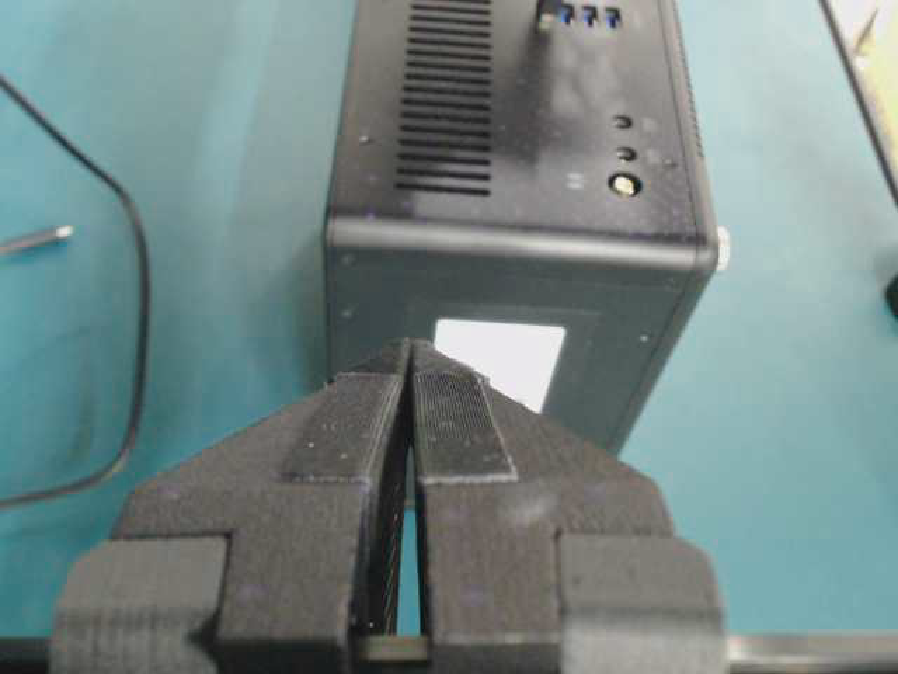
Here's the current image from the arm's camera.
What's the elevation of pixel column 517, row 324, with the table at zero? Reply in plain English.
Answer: Its height is 0.158 m.
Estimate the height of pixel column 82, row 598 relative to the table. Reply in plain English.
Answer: It's 0.333 m up.
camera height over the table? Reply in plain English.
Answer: The camera is at 0.399 m.
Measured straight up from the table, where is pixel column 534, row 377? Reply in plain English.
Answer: Its height is 0.128 m.
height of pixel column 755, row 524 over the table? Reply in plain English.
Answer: Its height is 0.000 m.
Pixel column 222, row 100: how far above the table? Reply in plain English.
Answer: Its height is 0.000 m.
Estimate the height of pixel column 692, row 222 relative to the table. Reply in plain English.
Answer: Its height is 0.198 m.
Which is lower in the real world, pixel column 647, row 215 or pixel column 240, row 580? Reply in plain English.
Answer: It's pixel column 647, row 215.
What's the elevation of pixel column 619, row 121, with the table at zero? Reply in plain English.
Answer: Its height is 0.198 m.
